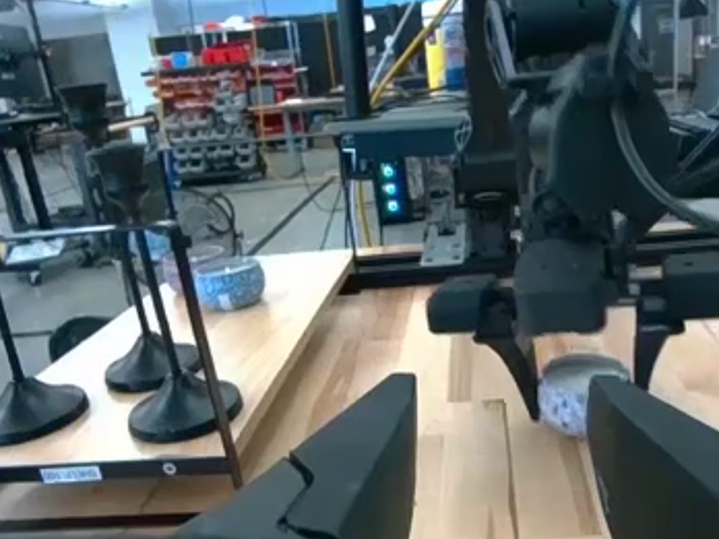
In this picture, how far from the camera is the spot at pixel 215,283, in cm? 85.4 cm
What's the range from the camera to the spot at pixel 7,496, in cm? 53.8 cm
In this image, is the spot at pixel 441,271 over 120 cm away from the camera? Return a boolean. False
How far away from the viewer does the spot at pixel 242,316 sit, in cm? 81.8 cm
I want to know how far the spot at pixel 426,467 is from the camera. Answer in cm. 48.0 cm
